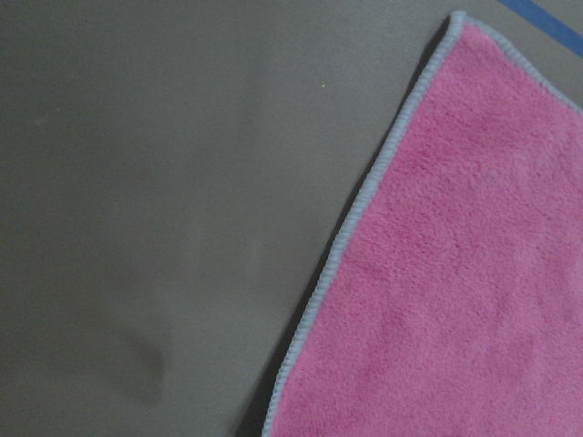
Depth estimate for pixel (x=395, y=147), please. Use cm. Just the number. 19.1
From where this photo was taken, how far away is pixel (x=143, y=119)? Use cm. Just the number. 16.2
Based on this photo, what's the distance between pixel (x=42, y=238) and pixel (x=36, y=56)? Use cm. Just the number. 6.5
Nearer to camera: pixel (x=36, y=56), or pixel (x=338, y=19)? pixel (x=36, y=56)
